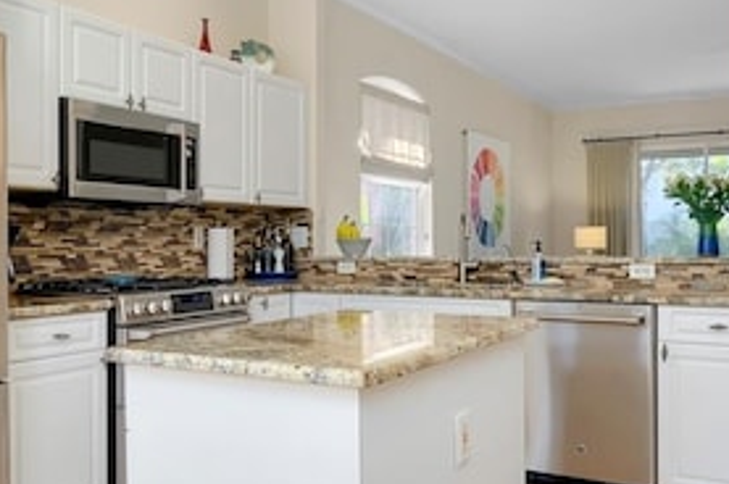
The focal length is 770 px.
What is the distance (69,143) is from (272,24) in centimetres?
188

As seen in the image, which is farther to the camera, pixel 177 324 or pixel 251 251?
pixel 251 251

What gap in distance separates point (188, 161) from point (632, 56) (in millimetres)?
4758

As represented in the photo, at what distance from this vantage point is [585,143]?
8.71 metres

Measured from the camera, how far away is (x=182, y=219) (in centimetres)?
409

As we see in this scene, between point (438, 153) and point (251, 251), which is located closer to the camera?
point (251, 251)

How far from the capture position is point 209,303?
11.2ft

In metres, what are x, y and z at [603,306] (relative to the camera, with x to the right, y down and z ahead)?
(1.06, 0.29, 3.34)

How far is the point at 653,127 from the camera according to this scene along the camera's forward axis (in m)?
8.45

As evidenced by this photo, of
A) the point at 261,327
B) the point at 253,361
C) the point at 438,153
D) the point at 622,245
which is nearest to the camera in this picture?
the point at 253,361

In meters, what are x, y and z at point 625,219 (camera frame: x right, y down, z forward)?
(2.88, -0.24, 8.41)

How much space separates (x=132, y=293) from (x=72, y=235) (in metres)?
0.62

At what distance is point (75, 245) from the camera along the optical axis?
351 cm

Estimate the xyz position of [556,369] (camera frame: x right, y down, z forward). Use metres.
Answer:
(0.88, 0.59, 3.47)

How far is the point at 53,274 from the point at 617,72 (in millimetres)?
5830

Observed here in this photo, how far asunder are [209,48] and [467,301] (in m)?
1.88

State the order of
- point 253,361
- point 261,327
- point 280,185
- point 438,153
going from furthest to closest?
point 438,153, point 280,185, point 261,327, point 253,361

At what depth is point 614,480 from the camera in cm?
332

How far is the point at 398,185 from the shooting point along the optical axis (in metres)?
5.90

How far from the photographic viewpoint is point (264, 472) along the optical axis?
1.48 meters

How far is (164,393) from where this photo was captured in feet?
5.25

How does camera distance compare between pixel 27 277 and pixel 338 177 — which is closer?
pixel 27 277

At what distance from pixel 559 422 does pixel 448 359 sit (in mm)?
2094
